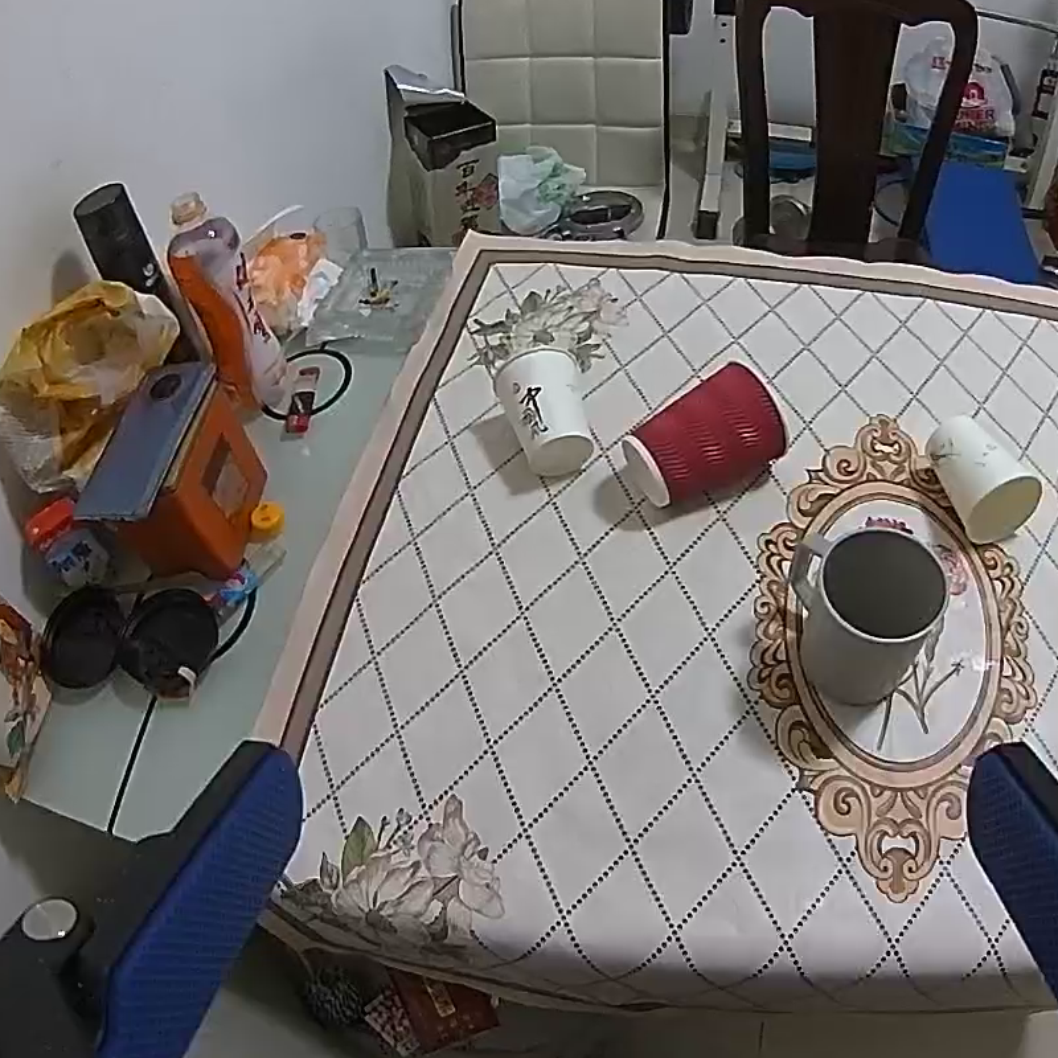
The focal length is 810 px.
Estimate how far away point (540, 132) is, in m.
1.471
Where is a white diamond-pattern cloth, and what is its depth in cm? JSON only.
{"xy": [516, 696], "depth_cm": 54.7}
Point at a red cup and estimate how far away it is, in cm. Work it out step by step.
Pixel: (722, 427)
Endpoints: (636, 489), (772, 398)
Size in pixels = √((772 − 636)² + (489 − 398)²) = 164 px
Actual size ≈ 12.5 cm
Distance from the camera = focal length × actual size / size in pixels = 810 × 12.5 / 164 = 61.7 cm
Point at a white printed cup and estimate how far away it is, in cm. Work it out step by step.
Pixel: (538, 385)
Endpoints: (528, 350), (563, 475)
Size in pixels = √((563 − 528)² + (475 − 350)²) = 130 px
Actual size ≈ 10.7 cm
Distance from the camera = focal length × actual size / size in pixels = 810 × 10.7 / 130 = 66.7 cm
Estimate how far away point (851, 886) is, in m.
0.456
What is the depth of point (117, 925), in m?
0.067
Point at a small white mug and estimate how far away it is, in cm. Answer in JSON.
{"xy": [993, 487], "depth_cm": 56.9}
